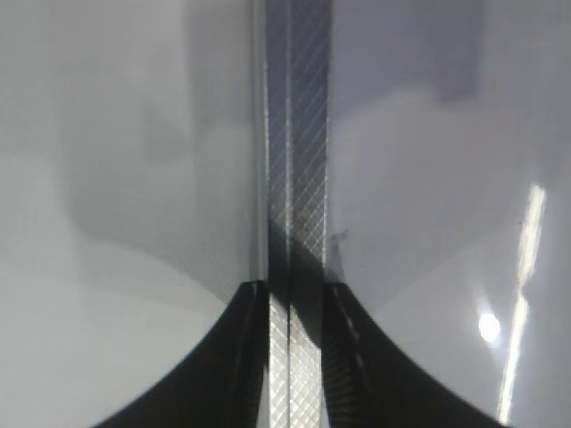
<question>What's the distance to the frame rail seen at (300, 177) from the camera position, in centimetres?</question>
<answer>11.7 centimetres.</answer>
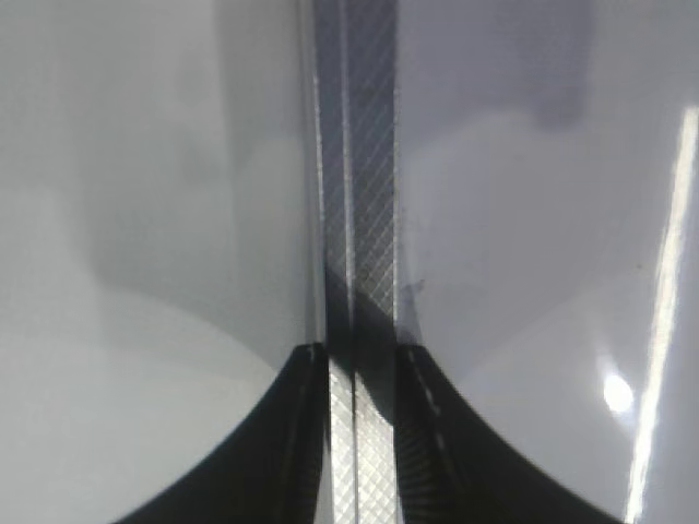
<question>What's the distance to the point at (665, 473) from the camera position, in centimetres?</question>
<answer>16.1 centimetres.</answer>
